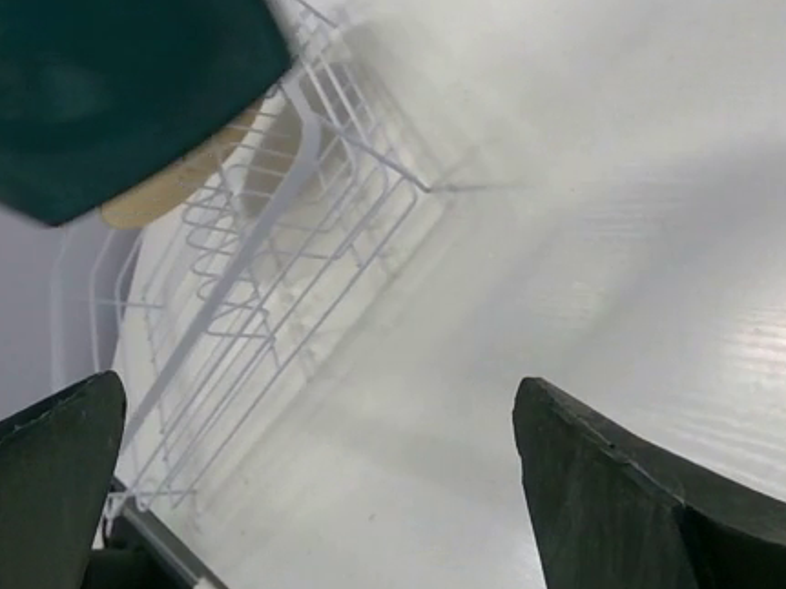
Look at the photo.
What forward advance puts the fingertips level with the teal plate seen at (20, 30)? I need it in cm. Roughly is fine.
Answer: ~17 centimetres
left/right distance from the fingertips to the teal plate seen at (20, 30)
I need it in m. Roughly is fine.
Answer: Left: 0.12 metres
